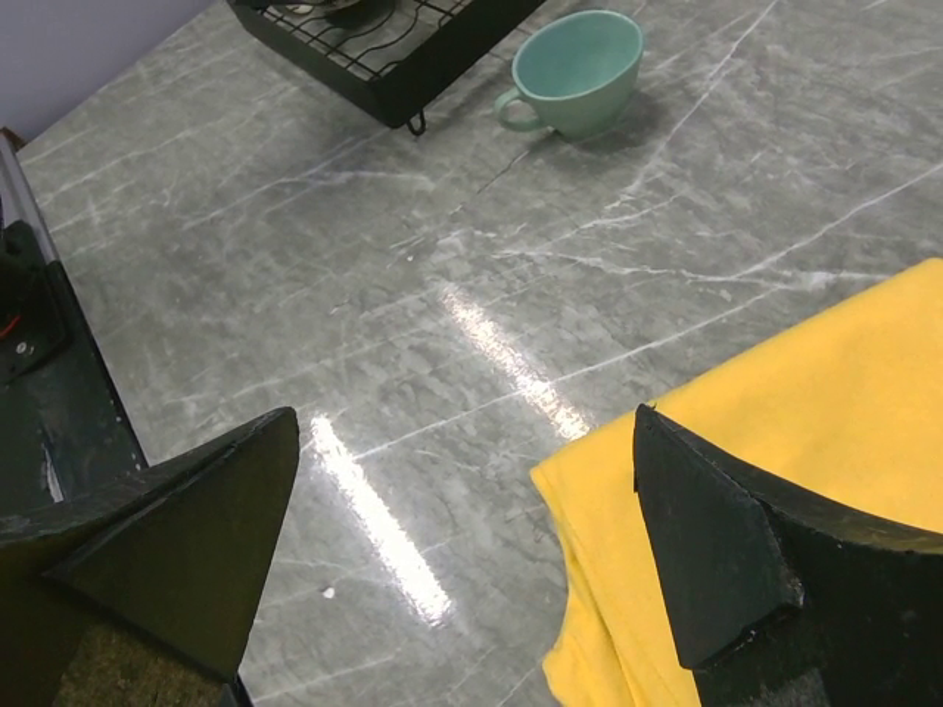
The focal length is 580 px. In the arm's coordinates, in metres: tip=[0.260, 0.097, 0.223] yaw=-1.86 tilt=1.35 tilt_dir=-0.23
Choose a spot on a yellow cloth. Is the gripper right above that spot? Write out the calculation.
Yellow cloth: at (833, 405)
Going straight down, the gripper lands at: (564, 537)
Gap right in the picture ≈ 0.144 m
Gap up in the picture ≈ 0.060 m
Picture right, in the arm's axes = (cos(yaw), sin(yaw)) = (cos(-1.86), sin(-1.86)) = (-0.285, -0.958)
Picture up, in the arm's axes = (-sin(yaw), cos(yaw)) = (0.958, -0.285)
Move = gap right × picture right + gap up × picture up = 0.144 × (-0.285, -0.958) + 0.060 × (0.958, -0.285) = (0.016, -0.155) m
New position = tip + move = (0.260, 0.097) + (0.016, -0.155) = (0.276, -0.058) m
Distance to move = √(0.016² + (-0.155)²) = 0.156 m
Lined up (within 0.02 m)? 0.156 ≥ 0.02, so no
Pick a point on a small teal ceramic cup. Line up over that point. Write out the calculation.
Small teal ceramic cup: at (575, 69)
Going straight down, the gripper lands at: (564, 537)
Gap right in the picture ≈ 0.029 m
Gap up in the picture ≈ 0.352 m
Picture right, in the arm's axes = (cos(yaw), sin(yaw)) = (cos(-1.86), sin(-1.86)) = (-0.285, -0.958)
Picture up, in the arm's axes = (-sin(yaw), cos(yaw)) = (0.958, -0.285)
Move = gap right × picture right + gap up × picture up = 0.029 × (-0.285, -0.958) + 0.352 × (0.958, -0.285) = (0.329, -0.128) m
New position = tip + move = (0.260, 0.097) + (0.329, -0.128) = (0.589, -0.031) m
Distance to move = √(0.329² + (-0.128)²) = 0.353 m
Lined up before the move (within 0.02 m)? 0.353 ≥ 0.02, so no
